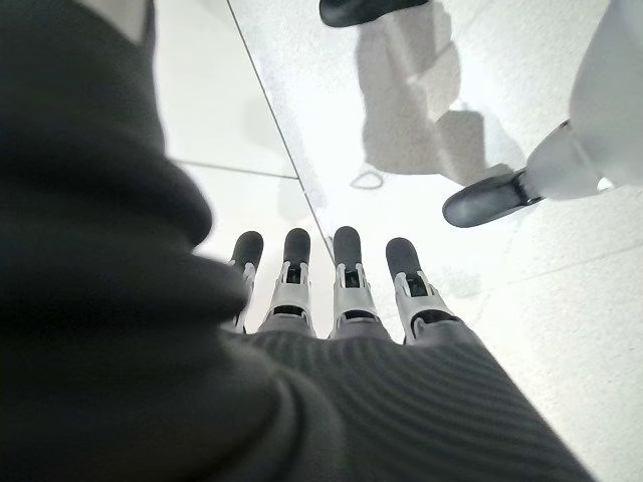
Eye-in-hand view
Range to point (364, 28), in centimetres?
46 centimetres
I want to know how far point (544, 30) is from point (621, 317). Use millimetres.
417 millimetres
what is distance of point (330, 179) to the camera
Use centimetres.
51 centimetres
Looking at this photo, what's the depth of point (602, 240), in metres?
0.41 metres
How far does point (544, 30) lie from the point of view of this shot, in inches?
15 inches
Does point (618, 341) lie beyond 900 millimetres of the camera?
no
